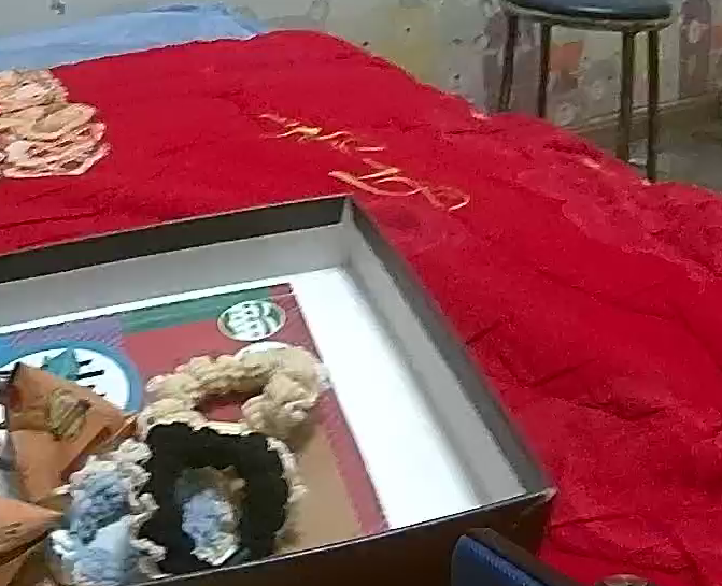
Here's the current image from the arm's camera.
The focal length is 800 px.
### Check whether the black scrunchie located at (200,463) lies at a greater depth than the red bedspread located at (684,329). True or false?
False

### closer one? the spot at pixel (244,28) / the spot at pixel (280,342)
The spot at pixel (280,342)

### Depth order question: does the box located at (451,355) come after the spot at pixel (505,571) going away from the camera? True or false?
True

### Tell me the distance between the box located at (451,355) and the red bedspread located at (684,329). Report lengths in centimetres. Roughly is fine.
14 centimeters

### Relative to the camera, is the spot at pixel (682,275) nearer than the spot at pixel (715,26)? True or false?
True

